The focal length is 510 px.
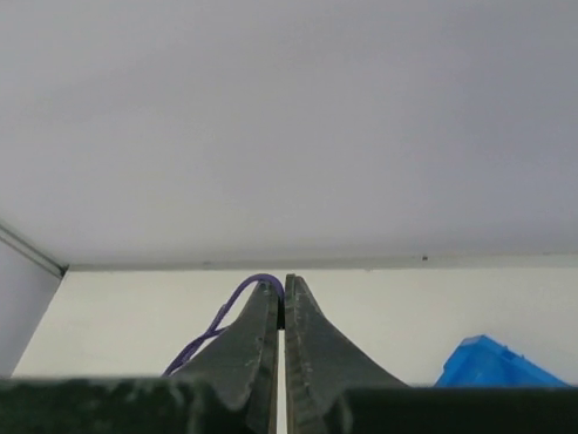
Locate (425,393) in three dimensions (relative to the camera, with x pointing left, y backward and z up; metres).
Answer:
(-0.009, -0.032, -0.011)

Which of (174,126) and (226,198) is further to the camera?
(226,198)

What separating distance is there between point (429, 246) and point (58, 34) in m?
0.539

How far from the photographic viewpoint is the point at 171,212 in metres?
0.818

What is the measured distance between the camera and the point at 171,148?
0.674m

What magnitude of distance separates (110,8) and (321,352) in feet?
1.679

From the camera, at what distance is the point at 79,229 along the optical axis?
95.8cm

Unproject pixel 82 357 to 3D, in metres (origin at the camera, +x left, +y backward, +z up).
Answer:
(0.381, -0.927, -0.259)

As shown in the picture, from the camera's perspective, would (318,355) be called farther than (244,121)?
No

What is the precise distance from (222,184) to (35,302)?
64.6cm

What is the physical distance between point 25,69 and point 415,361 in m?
0.608

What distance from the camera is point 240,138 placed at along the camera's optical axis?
62.5 cm

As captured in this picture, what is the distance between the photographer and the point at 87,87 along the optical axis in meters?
0.614

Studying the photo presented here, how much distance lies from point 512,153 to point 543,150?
29 mm

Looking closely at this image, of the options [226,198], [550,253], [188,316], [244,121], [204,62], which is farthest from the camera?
[188,316]

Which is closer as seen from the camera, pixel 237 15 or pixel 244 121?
pixel 237 15

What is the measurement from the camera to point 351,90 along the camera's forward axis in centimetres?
51.9

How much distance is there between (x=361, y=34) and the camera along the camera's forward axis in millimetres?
460

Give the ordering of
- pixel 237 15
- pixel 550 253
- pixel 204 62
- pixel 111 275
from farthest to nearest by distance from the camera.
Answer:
1. pixel 111 275
2. pixel 550 253
3. pixel 204 62
4. pixel 237 15

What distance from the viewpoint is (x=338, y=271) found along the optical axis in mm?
793

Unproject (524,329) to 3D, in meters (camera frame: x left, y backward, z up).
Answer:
(-0.289, -0.617, -0.137)

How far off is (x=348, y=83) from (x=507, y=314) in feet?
1.175

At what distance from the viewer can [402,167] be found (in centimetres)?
59.5
